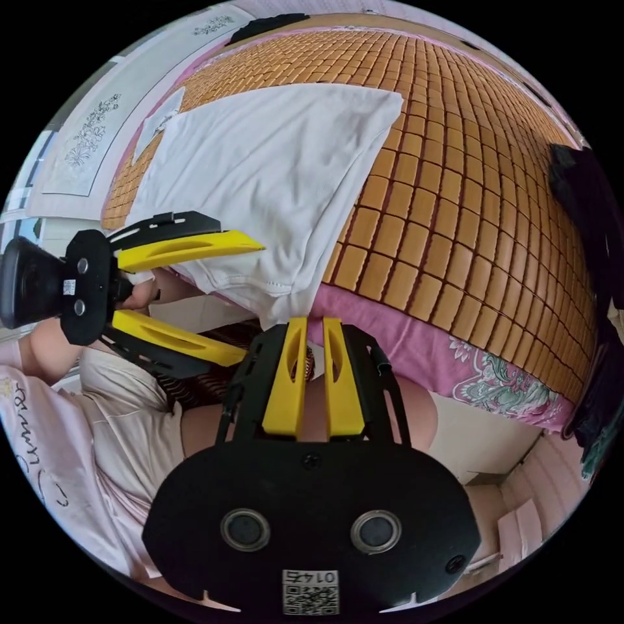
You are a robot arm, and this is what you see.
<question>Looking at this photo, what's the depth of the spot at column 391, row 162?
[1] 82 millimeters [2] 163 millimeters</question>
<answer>[2] 163 millimeters</answer>
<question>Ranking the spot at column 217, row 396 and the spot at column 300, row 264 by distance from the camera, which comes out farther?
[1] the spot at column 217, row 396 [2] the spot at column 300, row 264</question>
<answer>[1] the spot at column 217, row 396</answer>
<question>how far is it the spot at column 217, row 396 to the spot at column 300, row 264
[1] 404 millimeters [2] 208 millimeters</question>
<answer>[1] 404 millimeters</answer>
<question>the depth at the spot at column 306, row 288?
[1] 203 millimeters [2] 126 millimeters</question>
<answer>[1] 203 millimeters</answer>
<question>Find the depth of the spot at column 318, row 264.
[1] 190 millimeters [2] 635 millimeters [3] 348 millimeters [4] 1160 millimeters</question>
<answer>[1] 190 millimeters</answer>
